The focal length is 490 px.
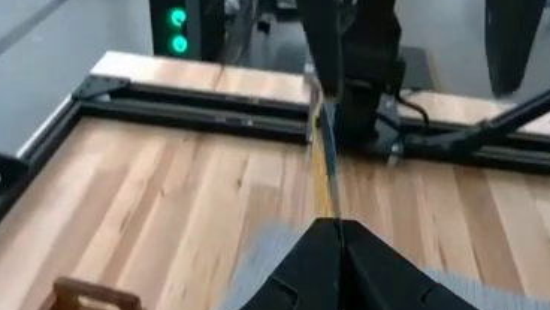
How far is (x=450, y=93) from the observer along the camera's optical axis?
2493 mm

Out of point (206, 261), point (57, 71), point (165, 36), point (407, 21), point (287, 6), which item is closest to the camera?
point (206, 261)

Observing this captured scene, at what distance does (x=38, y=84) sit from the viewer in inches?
90.41

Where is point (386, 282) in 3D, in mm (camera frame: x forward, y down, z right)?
(74, 20, 17)

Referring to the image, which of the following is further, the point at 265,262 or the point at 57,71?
the point at 57,71

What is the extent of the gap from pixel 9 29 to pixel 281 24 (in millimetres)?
1491

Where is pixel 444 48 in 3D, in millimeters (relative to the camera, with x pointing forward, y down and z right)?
(2937, -654, 1047)

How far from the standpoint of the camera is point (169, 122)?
2.143 ft

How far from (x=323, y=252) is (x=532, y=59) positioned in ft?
10.73

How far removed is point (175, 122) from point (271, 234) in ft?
0.74

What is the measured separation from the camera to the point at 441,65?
9.033 feet

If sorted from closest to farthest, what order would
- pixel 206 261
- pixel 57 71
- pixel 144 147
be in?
pixel 206 261, pixel 144 147, pixel 57 71

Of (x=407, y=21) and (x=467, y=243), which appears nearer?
(x=467, y=243)

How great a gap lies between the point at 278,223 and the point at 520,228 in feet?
0.92

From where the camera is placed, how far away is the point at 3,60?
2.45m

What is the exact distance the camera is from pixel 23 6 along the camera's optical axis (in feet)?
9.72

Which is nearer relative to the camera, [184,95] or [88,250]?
[88,250]

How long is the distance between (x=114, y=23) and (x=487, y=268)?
109.17 inches

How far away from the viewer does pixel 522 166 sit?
0.62 metres

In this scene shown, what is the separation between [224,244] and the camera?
0.50m

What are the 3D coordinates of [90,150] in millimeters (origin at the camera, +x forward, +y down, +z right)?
(607, -5, -226)

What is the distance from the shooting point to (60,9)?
2.96 m

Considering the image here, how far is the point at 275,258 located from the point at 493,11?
400 mm
